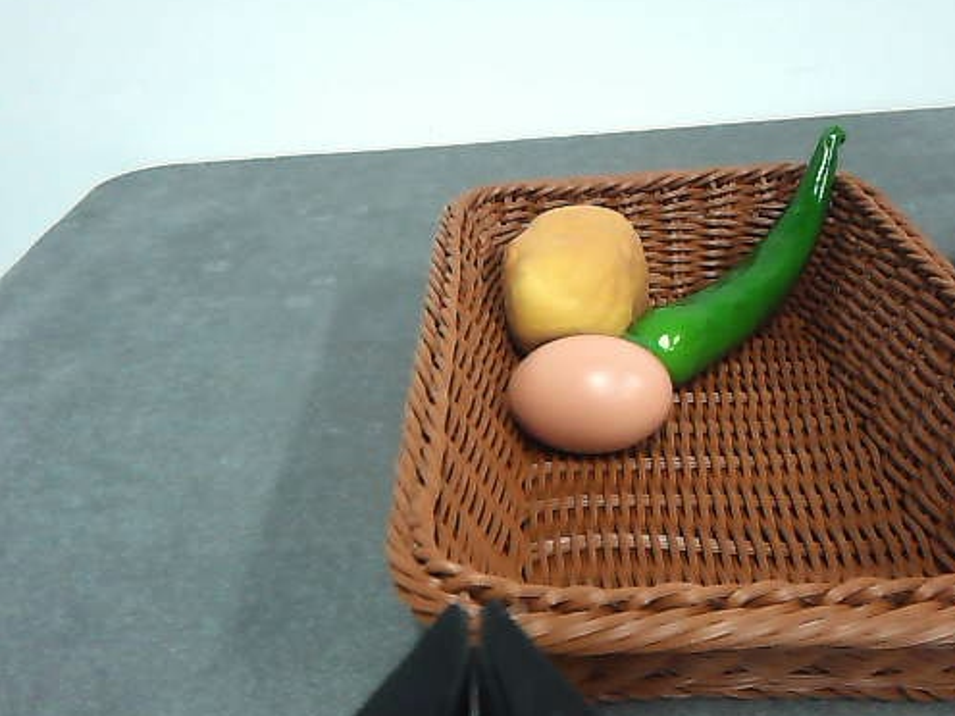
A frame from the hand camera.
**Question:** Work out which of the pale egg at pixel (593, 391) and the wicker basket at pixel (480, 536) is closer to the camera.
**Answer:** the wicker basket

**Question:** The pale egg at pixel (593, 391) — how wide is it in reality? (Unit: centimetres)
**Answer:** 5.9 cm

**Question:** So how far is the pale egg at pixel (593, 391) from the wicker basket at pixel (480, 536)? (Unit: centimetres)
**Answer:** 7.5 cm

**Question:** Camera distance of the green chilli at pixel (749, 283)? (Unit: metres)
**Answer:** 0.372 m

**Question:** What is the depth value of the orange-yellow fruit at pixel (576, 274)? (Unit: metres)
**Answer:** 0.346 m

